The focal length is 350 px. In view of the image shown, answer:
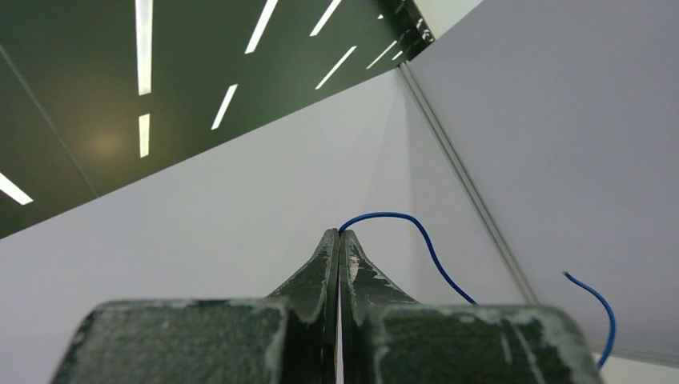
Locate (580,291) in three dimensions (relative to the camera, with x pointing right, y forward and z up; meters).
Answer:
(0.645, 0.938, -0.270)

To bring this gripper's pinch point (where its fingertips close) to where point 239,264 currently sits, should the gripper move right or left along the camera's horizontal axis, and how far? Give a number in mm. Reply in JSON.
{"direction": "left", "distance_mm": 207}

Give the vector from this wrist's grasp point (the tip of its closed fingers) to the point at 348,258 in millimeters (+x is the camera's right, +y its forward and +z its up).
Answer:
(3, -41, -2)

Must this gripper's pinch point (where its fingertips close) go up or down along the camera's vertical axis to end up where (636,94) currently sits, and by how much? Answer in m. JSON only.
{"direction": "up", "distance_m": 0.209}

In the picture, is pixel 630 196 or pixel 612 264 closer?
pixel 630 196

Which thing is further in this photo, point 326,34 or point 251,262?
point 326,34

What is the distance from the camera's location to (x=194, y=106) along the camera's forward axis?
78.68 inches

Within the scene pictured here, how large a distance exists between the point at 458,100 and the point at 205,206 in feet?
2.319

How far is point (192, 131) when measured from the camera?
2017 millimetres

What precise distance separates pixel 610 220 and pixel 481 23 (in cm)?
55.2

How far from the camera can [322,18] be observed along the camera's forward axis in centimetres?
246.8

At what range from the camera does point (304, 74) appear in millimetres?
2416

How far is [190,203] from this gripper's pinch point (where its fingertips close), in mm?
589

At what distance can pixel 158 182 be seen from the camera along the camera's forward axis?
642mm

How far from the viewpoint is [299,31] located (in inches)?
92.84

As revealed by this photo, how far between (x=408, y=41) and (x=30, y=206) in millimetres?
2833

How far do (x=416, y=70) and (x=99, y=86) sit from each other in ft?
5.220

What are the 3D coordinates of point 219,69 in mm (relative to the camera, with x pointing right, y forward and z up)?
(-748, 2057, 740)

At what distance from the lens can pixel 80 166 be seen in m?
1.714

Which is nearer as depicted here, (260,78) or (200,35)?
(200,35)

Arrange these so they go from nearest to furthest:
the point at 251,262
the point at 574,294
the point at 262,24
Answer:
the point at 251,262 < the point at 574,294 < the point at 262,24

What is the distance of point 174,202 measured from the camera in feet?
2.120

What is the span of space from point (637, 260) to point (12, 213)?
2363 millimetres

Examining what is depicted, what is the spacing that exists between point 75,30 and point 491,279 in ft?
6.789

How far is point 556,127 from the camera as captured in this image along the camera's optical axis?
79.5cm

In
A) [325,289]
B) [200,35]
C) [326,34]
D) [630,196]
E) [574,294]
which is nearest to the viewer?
[325,289]

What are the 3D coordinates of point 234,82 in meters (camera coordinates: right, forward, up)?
(-0.682, 2.123, 0.679)
